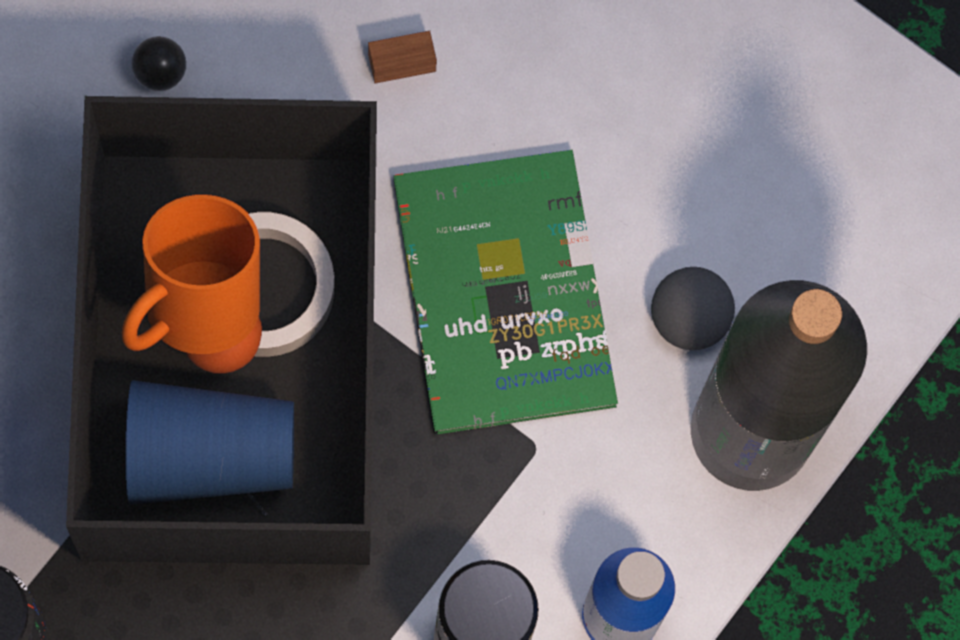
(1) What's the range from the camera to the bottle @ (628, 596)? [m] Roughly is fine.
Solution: 1.9
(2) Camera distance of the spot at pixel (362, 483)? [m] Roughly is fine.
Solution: 2.1
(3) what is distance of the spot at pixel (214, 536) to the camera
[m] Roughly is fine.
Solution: 2.0
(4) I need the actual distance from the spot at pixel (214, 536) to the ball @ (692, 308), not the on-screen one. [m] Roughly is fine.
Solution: 0.4
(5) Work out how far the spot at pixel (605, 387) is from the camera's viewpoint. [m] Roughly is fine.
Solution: 2.1
